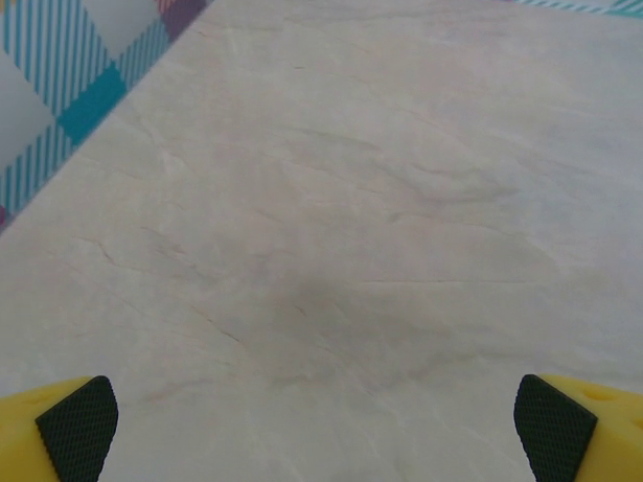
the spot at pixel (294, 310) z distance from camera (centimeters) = 24.3
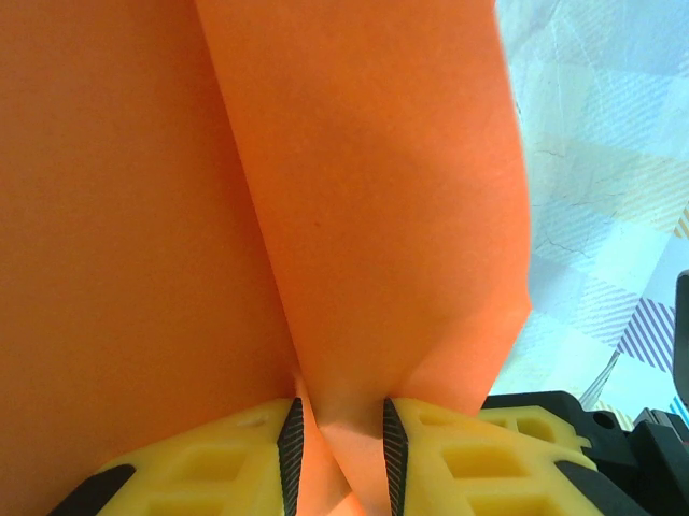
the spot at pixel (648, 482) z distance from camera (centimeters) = 12.0
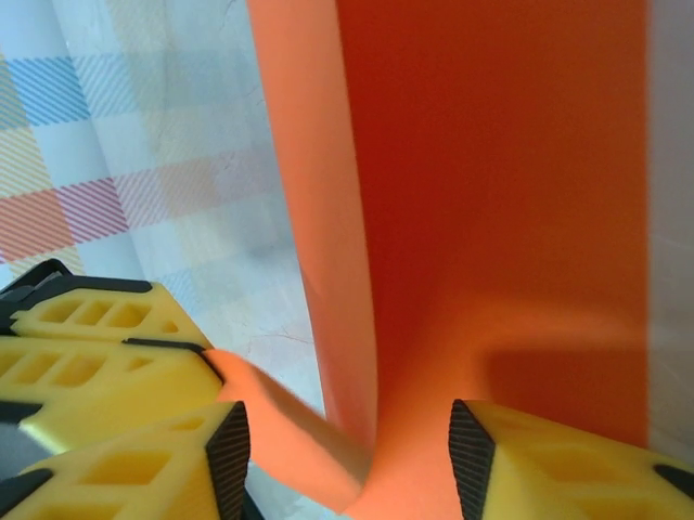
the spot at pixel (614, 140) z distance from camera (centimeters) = 5.7
